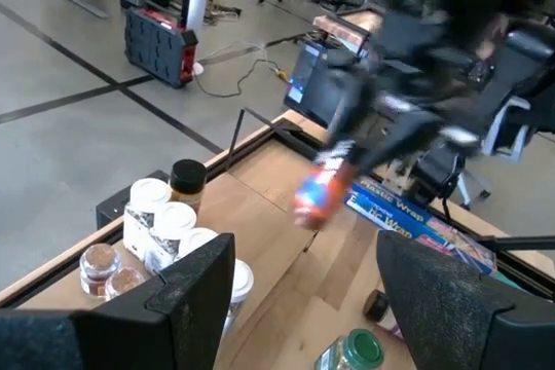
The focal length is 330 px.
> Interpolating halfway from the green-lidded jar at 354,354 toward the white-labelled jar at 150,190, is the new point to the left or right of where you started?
left
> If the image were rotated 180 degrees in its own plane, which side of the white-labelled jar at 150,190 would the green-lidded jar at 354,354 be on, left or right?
left
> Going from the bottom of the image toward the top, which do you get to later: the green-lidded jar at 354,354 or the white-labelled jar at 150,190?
the white-labelled jar
